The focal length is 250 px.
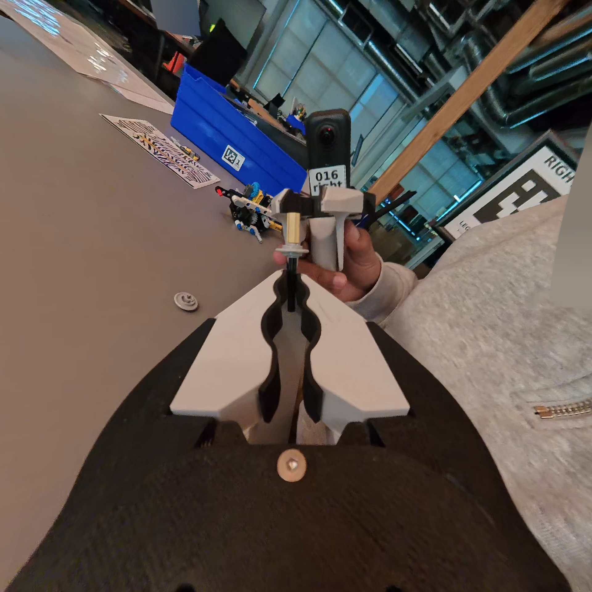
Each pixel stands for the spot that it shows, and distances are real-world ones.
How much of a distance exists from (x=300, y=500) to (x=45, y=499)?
117 millimetres

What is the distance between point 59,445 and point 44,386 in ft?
0.09

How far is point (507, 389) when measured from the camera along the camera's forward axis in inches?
6.47

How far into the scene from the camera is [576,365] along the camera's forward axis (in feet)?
0.48

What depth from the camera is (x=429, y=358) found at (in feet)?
0.70

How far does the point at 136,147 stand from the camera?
0.34 meters

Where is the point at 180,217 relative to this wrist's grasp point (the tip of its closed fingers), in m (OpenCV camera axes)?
(-0.135, -0.077, 0.137)

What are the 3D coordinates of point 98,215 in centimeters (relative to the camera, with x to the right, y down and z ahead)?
(-16.7, -6.8, 21.1)

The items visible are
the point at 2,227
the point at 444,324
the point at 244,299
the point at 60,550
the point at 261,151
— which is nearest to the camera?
the point at 60,550

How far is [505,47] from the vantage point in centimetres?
205.3

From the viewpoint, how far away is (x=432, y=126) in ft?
7.76

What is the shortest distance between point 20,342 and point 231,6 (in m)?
6.86

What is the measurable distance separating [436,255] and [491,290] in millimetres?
4357

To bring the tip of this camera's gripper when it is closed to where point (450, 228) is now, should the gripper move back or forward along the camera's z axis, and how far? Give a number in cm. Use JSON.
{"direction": "forward", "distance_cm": 55.6}

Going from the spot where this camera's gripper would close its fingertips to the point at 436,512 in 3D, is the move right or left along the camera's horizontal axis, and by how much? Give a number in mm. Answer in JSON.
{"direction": "right", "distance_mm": 25}

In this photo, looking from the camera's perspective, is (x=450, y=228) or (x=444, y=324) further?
(x=450, y=228)

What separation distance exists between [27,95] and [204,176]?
20.2cm

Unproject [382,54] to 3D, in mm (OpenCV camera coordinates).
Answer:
(1656, -4644, 4774)

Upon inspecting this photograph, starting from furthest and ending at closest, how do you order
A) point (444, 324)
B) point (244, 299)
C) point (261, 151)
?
point (261, 151)
point (444, 324)
point (244, 299)

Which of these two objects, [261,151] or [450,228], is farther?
[450,228]

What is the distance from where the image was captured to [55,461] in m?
0.10

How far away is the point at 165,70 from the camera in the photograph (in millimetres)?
1990

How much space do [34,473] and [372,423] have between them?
133 millimetres

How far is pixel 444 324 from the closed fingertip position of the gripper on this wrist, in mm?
158

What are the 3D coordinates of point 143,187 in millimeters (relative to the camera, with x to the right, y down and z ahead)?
(-173, -123, 281)

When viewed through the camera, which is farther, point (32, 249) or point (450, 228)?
point (450, 228)

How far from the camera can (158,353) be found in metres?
0.16
